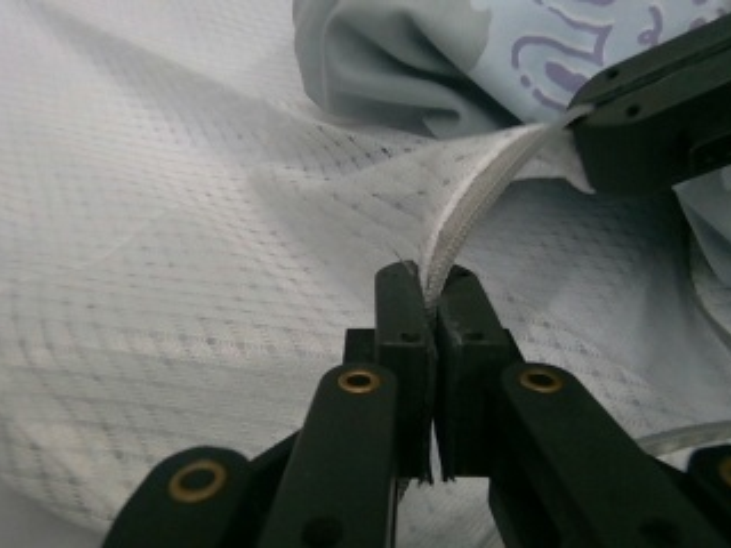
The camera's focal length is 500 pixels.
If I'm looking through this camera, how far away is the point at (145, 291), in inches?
approx. 6.3 inches
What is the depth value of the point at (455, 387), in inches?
approx. 2.9 inches
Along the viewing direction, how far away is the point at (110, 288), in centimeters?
approx. 16.0 centimeters
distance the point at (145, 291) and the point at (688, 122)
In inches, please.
approx. 5.9 inches
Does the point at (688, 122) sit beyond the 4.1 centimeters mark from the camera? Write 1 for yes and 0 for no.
1
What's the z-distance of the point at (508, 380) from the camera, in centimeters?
approx. 6.8 centimeters
